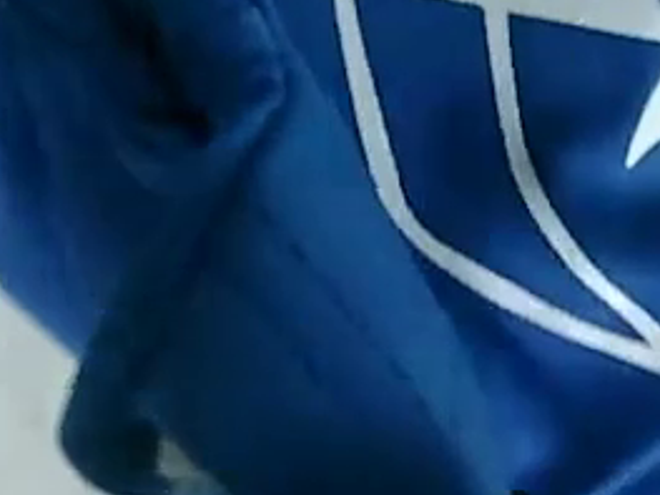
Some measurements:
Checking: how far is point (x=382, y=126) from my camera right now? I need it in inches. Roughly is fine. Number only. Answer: 6
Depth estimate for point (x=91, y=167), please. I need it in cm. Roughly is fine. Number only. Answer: 13
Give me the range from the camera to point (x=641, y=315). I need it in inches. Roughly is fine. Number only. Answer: 6
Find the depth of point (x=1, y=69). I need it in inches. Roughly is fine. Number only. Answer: 5
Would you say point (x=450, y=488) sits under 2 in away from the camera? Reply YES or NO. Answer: NO
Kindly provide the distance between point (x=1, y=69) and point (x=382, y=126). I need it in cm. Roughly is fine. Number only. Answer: 4
